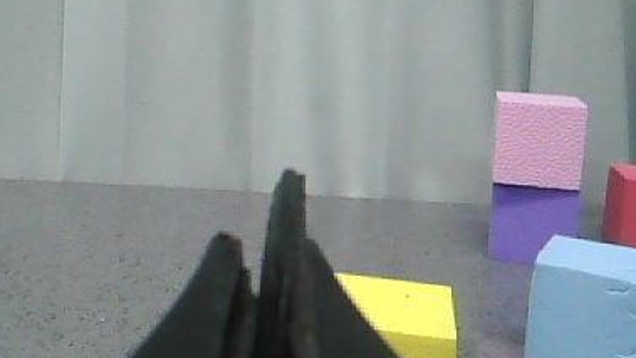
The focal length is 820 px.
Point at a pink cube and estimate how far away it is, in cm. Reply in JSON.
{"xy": [541, 130], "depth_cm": 58.7}
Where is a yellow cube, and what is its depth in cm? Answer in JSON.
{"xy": [410, 313], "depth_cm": 34.1}
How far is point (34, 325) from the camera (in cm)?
46.2
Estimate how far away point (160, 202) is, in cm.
72.7
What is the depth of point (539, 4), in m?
0.747
